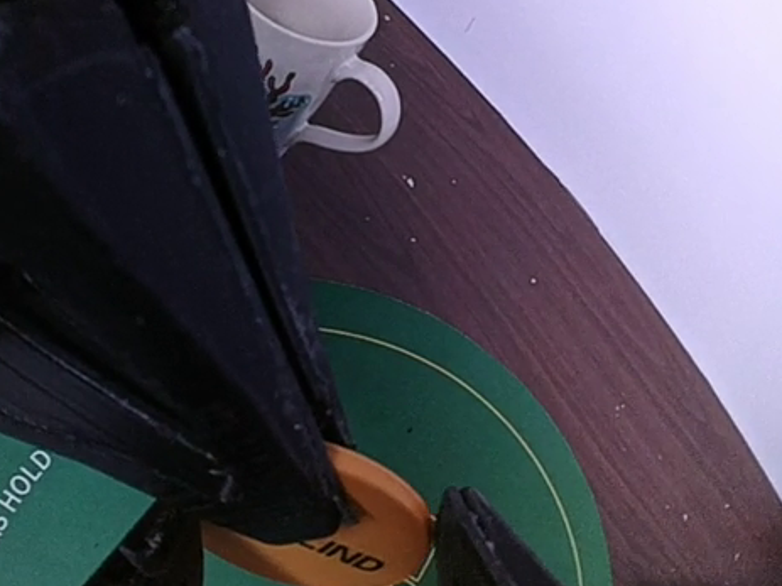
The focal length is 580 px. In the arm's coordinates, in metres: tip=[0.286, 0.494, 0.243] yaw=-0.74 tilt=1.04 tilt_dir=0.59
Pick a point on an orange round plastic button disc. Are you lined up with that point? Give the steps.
Orange round plastic button disc: at (375, 553)
Spot straight below the gripper: (318, 519)
Error right in the image ≈ 0.007 m
Error up in the image ≈ -0.007 m
Image right, in the arm's axes = (cos(yaw), sin(yaw)) = (cos(-0.74), sin(-0.74)) = (0.738, -0.674)
Image up, in the arm's axes = (-sin(yaw), cos(yaw)) = (0.674, 0.738)
Move = error right × image right + error up × image up = 0.007 × (0.738, -0.674) + (-0.007) × (0.674, 0.738) = (0.000, -0.010) m
Target = tip + move = (0.286, 0.494) + (0.000, -0.010) = (0.286, 0.484) m
Length of the move = √(0.000² + (-0.010)²) = 0.010 m
Lined up (within 0.02 m)? 0.010 < 0.02, so yes
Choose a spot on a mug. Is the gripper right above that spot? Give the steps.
Mug: at (311, 12)
Spot straight below the gripper: (318, 519)
Error right in the image ≈ 0.050 m
Error up in the image ≈ 0.311 m
Image right, in the arm's axes = (cos(yaw), sin(yaw)) = (cos(-0.74), sin(-0.74)) = (0.738, -0.674)
Image up, in the arm's axes = (-sin(yaw), cos(yaw)) = (0.674, 0.738)
Move = error right × image right + error up × image up = 0.050 × (0.738, -0.674) + 0.311 × (0.674, 0.738) = (0.247, 0.196) m
Target = tip + move = (0.286, 0.494) + (0.247, 0.196) = (0.533, 0.690) m
Length of the move = √(0.247² + 0.196²) = 0.315 m
Lined up (within 0.02 m)? 0.315 ≥ 0.02, so no
